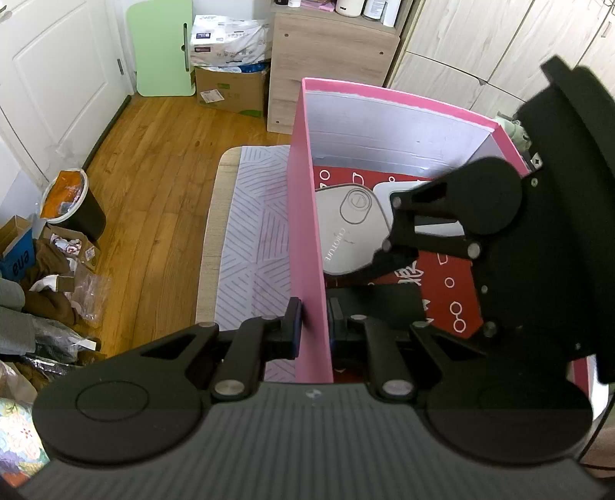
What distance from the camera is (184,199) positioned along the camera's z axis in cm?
106.7

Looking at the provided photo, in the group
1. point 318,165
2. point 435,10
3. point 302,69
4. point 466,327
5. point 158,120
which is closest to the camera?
point 466,327

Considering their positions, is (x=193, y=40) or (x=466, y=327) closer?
(x=466, y=327)

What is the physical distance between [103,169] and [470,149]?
142.5 centimetres

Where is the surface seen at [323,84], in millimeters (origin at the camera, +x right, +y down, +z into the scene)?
(9, -120, 205)

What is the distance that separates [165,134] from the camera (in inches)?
47.71

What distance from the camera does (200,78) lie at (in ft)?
3.761

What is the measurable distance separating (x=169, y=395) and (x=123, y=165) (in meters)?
1.389

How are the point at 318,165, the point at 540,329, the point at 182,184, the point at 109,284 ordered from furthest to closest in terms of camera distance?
the point at 182,184, the point at 109,284, the point at 318,165, the point at 540,329

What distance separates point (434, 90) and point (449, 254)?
1.117 m

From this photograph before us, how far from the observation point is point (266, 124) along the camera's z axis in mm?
1320

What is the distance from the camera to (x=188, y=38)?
1.065 meters

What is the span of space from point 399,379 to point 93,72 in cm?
159.3

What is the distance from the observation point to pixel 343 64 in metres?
0.964

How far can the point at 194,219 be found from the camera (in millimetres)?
1036

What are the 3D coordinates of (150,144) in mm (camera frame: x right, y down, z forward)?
(-772, -440, 1173)

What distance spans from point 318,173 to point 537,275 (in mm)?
208

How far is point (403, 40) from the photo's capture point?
83.5cm

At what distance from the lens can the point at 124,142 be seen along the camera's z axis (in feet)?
3.793

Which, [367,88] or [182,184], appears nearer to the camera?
[367,88]

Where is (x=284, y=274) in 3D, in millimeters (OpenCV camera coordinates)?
(-22, 30, 232)

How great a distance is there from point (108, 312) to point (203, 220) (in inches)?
20.12

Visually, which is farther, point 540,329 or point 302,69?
point 302,69
